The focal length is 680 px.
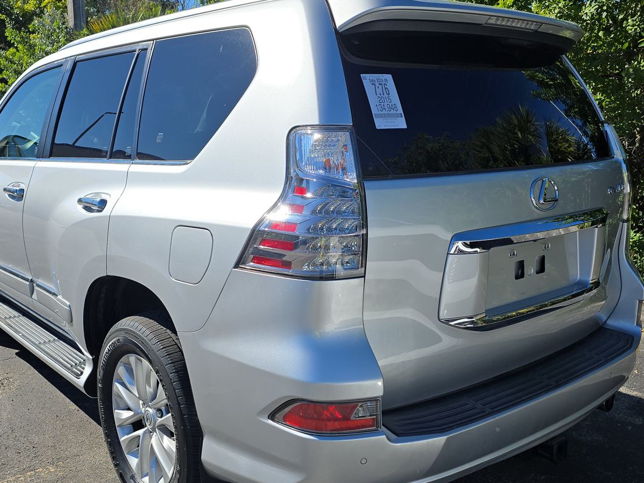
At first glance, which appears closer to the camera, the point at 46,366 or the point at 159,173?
the point at 159,173

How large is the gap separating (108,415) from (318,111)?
170cm

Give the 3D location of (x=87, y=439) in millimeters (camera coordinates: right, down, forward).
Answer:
(-1250, 1051, 3497)

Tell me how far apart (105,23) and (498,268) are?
1068 centimetres

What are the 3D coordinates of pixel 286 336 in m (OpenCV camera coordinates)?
(-0.11, 0.28, 2.02)

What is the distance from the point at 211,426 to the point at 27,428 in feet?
6.07

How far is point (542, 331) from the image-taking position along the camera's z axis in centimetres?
261

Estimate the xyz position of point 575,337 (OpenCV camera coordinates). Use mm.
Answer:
(1035, 396, 2831)

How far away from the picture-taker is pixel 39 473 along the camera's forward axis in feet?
10.3

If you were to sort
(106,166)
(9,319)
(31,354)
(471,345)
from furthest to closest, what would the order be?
(31,354)
(9,319)
(106,166)
(471,345)

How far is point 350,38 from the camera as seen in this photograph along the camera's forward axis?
7.40 feet

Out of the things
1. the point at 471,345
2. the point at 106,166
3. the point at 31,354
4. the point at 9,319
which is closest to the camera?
the point at 471,345

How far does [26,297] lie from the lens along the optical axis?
376 centimetres

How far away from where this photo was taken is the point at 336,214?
204 centimetres

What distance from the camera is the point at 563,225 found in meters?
2.59

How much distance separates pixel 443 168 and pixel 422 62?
39 centimetres

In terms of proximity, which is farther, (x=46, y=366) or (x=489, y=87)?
(x=46, y=366)

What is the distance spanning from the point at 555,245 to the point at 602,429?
1.66 m

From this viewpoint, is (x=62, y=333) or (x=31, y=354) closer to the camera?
(x=62, y=333)

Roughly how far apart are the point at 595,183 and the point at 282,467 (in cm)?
167

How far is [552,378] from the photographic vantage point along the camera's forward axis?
2547mm

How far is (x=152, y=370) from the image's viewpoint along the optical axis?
2600 mm

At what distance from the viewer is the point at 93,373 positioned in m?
3.07
